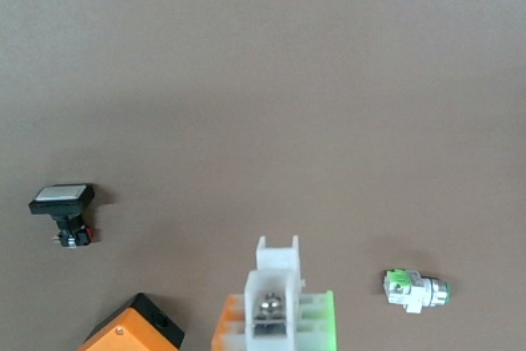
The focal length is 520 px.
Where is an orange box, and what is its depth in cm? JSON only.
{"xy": [124, 350], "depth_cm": 49.7}
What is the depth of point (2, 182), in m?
0.507
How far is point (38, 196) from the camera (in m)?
0.485
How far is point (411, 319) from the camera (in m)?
0.566
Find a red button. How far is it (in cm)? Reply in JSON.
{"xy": [67, 208], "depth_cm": 48.3}
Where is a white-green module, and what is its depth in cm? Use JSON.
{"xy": [417, 291], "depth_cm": 51.4}
